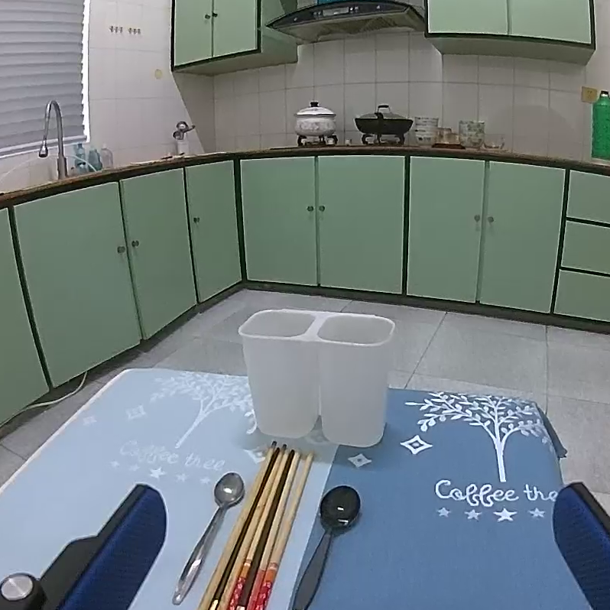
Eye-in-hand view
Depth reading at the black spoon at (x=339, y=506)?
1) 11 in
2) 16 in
2

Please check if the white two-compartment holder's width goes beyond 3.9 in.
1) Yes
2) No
1

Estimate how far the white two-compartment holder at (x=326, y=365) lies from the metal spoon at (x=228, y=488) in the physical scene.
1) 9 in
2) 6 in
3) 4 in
2

